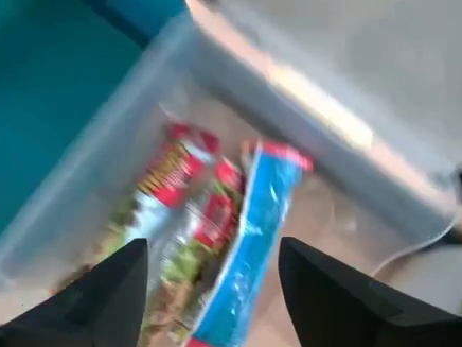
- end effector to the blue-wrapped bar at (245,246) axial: 2.2 inches
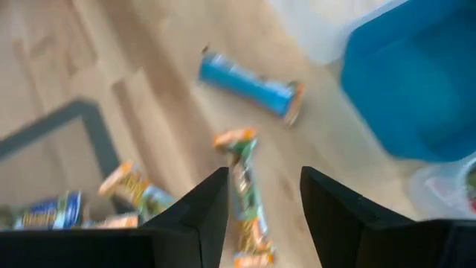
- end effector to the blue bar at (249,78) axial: 6.1 inches
